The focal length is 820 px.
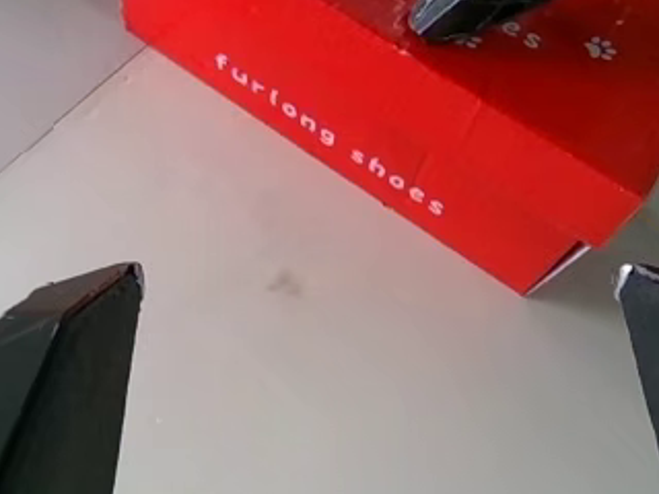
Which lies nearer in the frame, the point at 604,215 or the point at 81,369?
the point at 81,369

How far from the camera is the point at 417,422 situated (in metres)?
0.27

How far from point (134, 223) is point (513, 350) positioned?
0.457ft

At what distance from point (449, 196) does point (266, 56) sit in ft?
0.26

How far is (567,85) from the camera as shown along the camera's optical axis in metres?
0.25

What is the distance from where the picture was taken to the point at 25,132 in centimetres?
29.1

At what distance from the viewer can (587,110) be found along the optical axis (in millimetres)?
242

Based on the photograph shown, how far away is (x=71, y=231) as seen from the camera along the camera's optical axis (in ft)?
0.91

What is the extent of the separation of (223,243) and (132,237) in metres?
0.03

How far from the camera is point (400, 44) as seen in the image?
24.4cm

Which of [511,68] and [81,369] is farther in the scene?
[511,68]

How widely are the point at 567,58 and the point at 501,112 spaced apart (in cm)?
3.3

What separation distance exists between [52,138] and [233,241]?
0.08 m

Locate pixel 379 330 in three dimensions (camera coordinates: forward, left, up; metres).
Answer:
(0.280, -0.017, -0.029)

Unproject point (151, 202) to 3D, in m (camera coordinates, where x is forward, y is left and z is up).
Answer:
(0.287, 0.063, 0.016)

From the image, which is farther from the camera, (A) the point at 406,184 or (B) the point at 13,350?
(A) the point at 406,184

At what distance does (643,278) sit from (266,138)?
22.2cm

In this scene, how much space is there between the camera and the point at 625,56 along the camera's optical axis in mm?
256

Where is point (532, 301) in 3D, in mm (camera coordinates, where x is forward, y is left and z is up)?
(296, -73, -20)

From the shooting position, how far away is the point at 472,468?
0.861 feet

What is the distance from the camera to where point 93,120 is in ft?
0.98
